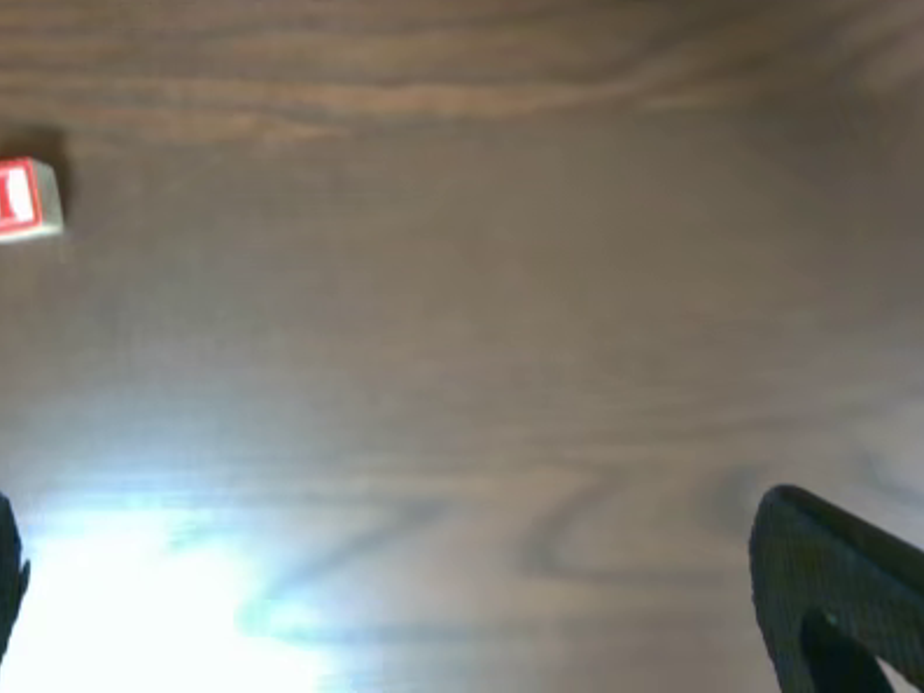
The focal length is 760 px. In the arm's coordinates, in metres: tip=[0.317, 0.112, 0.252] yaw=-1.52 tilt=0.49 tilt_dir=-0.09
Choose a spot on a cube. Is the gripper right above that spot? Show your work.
Cube: pixel (12, 199)
Going straight down, the gripper lands at: (334, 373)
Gap right in the picture ≈ -0.137 m
Gap up in the picture ≈ 0.075 m
Picture right, in the arm's axes = (cos(yaw), sin(yaw)) = (cos(-1.52), sin(-1.52)) = (0.051, -0.999)
Picture up, in the arm's axes = (-sin(yaw), cos(yaw)) = (0.999, 0.051)
Move = gap right * picture right + gap up * picture up = -0.137 * (0.051, -0.999) + 0.075 * (0.999, 0.051) = (0.068, 0.141) m
Goal = tip + move = (0.317, 0.112) + (0.068, 0.141) = (0.385, 0.253) m
Distance to move = sqrt(0.068^2 + 0.141^2) = 0.157 m
Lined up (within 0.02 m)? 0.157 >= 0.02, so no
